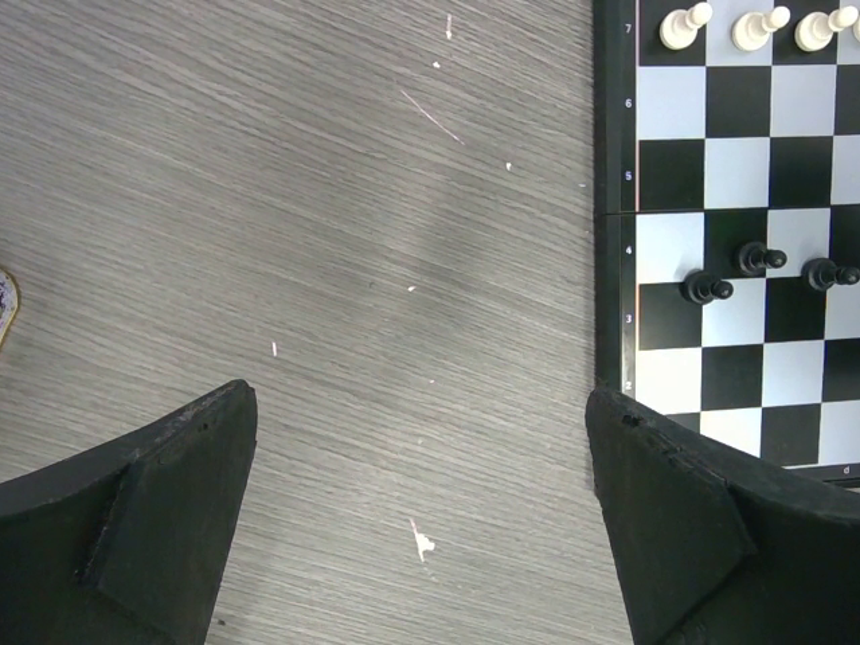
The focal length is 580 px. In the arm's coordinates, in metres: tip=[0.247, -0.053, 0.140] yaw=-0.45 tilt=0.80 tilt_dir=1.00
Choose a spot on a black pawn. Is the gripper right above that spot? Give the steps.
Black pawn: pixel (704, 289)
Where the gripper would land: (390, 341)
Offset right in the picture ≈ 0.143 m
Offset up in the picture ≈ 0.024 m
Picture right, in the arm's axes = (cos(yaw), sin(yaw)) = (cos(-0.45), sin(-0.45)) = (0.900, -0.435)
Picture up, in the arm's axes = (-sin(yaw), cos(yaw)) = (0.435, 0.900)
Move = offset right * picture right + offset up * picture up = 0.143 * (0.900, -0.435) + 0.024 * (0.435, 0.900) = (0.139, -0.041) m
Goal = tip + move = (0.247, -0.053) + (0.139, -0.041) = (0.386, -0.094) m
Length of the move = sqrt(0.139^2 + (-0.041)^2) = 0.145 m
Lined up (within 0.02 m)? 0.145 >= 0.02, so no
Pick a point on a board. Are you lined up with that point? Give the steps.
Board: pixel (820, 153)
Where the gripper would land: (390, 341)
Offset right in the picture ≈ 0.198 m
Offset up in the picture ≈ 0.088 m
Picture right, in the arm's axes = (cos(yaw), sin(yaw)) = (cos(-0.45), sin(-0.45)) = (0.900, -0.435)
Picture up, in the arm's axes = (-sin(yaw), cos(yaw)) = (0.435, 0.900)
Move = offset right * picture right + offset up * picture up = 0.198 * (0.900, -0.435) + 0.088 * (0.435, 0.900) = (0.216, -0.007) m
Goal = tip + move = (0.247, -0.053) + (0.216, -0.007) = (0.463, -0.060) m
Length of the move = sqrt(0.216^2 + (-0.007)^2) = 0.216 m
Lined up (within 0.02 m)? 0.216 >= 0.02, so no
